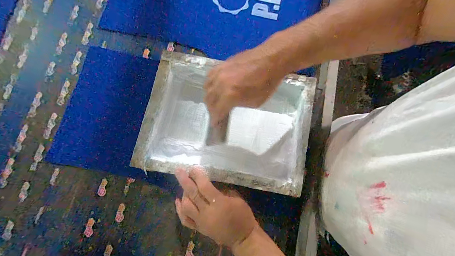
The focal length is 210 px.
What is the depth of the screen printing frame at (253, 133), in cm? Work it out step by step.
Endpoints: (146, 108), (309, 136)
Real span ≈ 34.2 cm
Apparent span = √((309 − 146)² + (136 − 108)²) = 165 px
Distance = focal length × real span / apparent span = 210 × 34.2 / 165 = 43.5 cm
